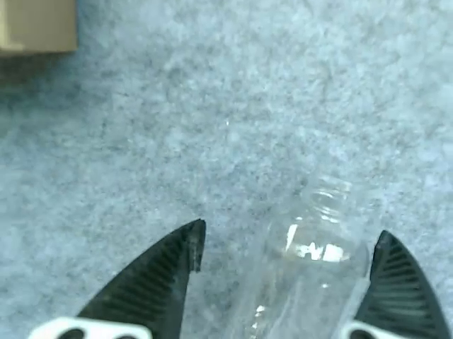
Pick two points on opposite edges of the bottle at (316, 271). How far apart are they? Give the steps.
Real size ≈ 4.5 cm
Endpoints: (259, 249), (355, 286)
Apparent size = sqrt((355 - 259)^2 + (286 - 249)^2) = 103 px
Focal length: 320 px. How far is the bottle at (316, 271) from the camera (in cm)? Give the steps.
Depth = focal length * real size / apparent size = 320 * 4.5 / 103 = 14.0 cm
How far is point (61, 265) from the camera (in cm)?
14.5
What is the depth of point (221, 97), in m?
0.118
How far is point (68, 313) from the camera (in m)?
0.155
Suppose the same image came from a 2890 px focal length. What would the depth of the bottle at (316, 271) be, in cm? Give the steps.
Depth = focal length * real size / apparent size = 2890 * 4.5 / 103 = 126.3 cm
